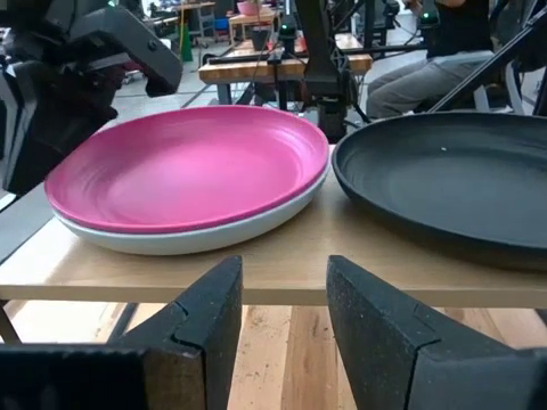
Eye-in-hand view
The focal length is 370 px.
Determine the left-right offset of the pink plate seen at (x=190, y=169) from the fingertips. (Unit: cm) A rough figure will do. Left: 6cm
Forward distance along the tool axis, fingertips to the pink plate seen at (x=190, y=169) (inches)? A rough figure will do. ~8in
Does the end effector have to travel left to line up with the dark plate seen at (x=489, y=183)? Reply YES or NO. NO
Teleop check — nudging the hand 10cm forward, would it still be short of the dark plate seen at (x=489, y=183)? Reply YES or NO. YES
